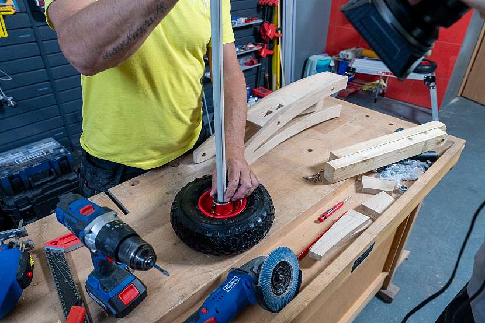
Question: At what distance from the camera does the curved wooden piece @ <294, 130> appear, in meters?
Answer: 1.406 m

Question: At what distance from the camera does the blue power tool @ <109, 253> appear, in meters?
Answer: 0.750 m

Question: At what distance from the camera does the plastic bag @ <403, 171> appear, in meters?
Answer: 1.222 m

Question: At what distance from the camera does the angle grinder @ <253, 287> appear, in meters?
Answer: 0.820 m

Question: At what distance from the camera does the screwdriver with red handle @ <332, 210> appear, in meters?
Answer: 1.093 m

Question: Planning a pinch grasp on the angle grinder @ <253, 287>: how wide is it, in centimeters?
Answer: 11.1 cm

